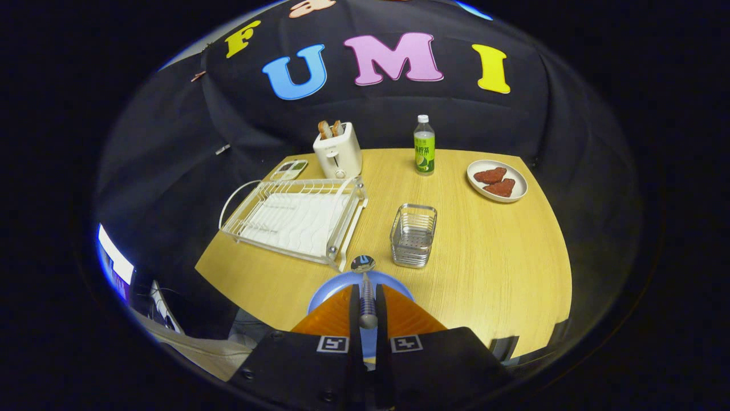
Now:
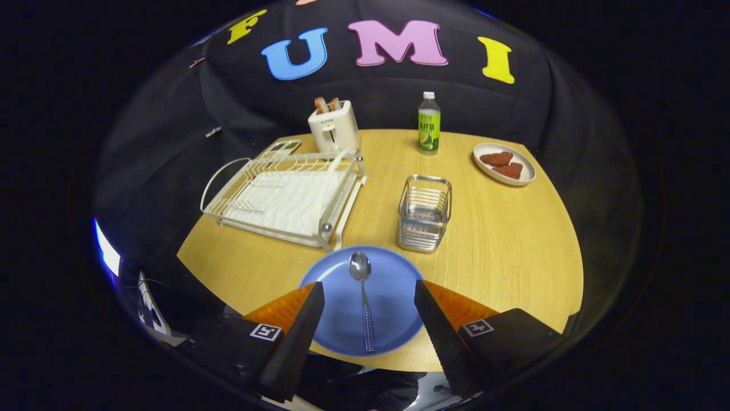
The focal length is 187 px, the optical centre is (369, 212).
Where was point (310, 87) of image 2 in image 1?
[313, 106]
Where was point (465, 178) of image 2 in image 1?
[457, 197]
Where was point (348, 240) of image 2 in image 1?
[352, 256]
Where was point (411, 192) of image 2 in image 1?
[403, 217]
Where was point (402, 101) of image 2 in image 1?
[400, 118]
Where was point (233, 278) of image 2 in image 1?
[252, 289]
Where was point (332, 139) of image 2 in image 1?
[336, 164]
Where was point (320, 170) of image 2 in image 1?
[327, 194]
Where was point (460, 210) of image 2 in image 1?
[450, 229]
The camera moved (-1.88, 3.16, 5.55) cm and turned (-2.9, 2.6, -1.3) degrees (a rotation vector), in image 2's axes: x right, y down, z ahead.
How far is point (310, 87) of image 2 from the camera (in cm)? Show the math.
Same point in image 1: (313, 106)
Lens distortion: too large to triangulate
Estimated depth: about 57.5 cm
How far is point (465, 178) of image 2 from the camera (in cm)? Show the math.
Same point in image 1: (457, 197)
Lens distortion: too large to triangulate
Estimated depth: about 40.3 cm
